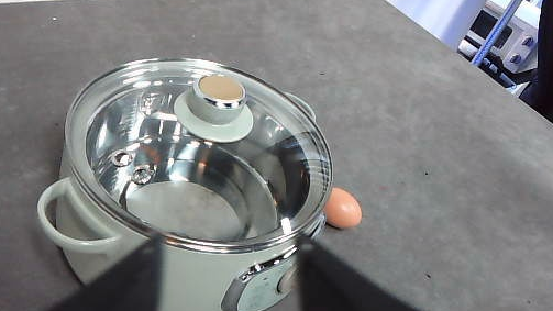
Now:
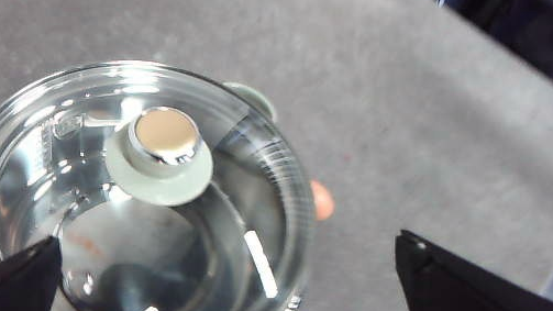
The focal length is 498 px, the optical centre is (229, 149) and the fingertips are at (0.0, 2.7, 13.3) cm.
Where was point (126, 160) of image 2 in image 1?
[190, 110]
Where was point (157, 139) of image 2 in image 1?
[214, 92]
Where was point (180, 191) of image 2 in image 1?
[225, 134]
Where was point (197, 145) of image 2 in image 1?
[242, 101]
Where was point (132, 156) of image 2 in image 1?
[194, 105]
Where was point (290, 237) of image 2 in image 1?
[310, 198]
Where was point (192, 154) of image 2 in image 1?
[237, 106]
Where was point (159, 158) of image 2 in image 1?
[212, 101]
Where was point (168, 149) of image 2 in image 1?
[220, 99]
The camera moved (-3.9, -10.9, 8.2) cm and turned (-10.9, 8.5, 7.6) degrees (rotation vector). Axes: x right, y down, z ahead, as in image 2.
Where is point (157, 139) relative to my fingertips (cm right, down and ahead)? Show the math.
In image 1: (214, 92)
Lens distortion: small
Without the rotation = (214, 92) rotated by (10.9, -8.5, -7.6) degrees = (123, -1)
Parallax in y = -1 - 139 = -140 px
Pixels from centre = -1 - 149 = -150 px
Depth = (focal length × move down - pixels from centre × move ahead) / parallax = (498 × (-10.9) - (-150) × 8.2) / (-140) = (-5428.2 - (-1230)) / (-140) = -4198.2 / (-140) = 30.0 cm
Right of the camera = (x - centre x) × depth / focal length = (157 - 229) × 30.0 / 498 = -4.3 cm
Down from the camera = (y - centre y) × depth / focal length = (139 - 149) × 30.0 / 498 = -0.6 cm
Offset = (right, down, depth) - fingertips = (-4.3, -0.6, 30.0) - (0.0, 2.7, 13.3) = (-4.3, -3.3, 16.7) cm
Between the fingers? no
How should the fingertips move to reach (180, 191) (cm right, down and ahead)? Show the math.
In image 1: (225, 134)
Lens distortion: small
Without the rotation = (225, 134) rotated by (10.9, -8.5, -7.6) degrees = (141, 42)
Parallax in y = 42 - 191 = -149 px
Pixels from centre = 42 - 149 = -107 px
Depth = (focal length × move down - pixels from centre × move ahead) / parallax = (498 × (-10.9) - (-107) × 8.2) / (-149) = (-5428.2 - (-877.4)) / (-149) = -4550.8 / (-149) = 30.5 cm
Right of the camera = (x - centre x) × depth / focal length = (180 - 229) × 30.5 / 498 = -3.0 cm
Down from the camera = (y - centre y) × depth / focal length = (191 - 149) × 30.5 / 498 = 2.6 cm
Offset = (right, down, depth) - fingertips = (-3.0, 2.6, 30.5) - (0.0, 2.7, 13.3) = (-3.0, -0.1, 17.2) cm
Between the fingers? no
